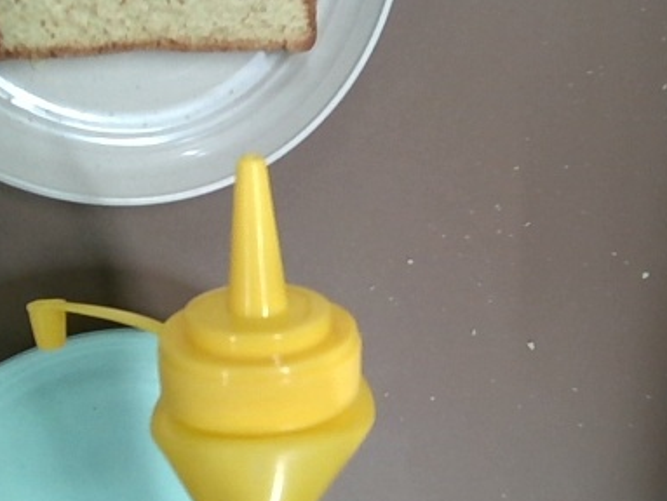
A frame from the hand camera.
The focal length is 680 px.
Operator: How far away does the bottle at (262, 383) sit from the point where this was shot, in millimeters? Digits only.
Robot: 115
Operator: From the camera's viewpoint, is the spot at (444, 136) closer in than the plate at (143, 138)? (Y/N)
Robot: N
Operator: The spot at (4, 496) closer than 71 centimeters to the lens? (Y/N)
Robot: Y
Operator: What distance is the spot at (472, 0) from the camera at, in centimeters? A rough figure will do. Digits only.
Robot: 31
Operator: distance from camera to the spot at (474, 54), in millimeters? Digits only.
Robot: 316
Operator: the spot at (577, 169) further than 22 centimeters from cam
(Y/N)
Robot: Y
